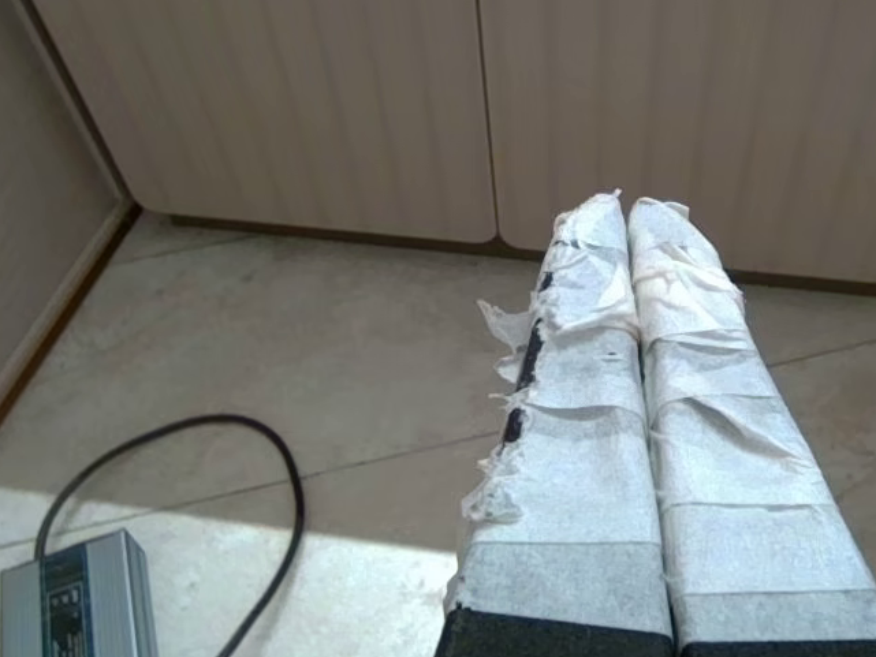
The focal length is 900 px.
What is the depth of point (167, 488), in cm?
83.8
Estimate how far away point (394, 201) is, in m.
0.951
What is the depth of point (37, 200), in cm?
92.8
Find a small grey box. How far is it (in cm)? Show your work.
Pixel: (78, 612)
Edge pixels: (1, 636), (154, 631)
Size in the image = sqrt((154 - 1)**2 + (636 - 631)**2) = 153 px
Actual size ~ 11.5 cm
Distance = focal length * actual size / size in the image = 900 * 11.5 / 153 = 67.6 cm
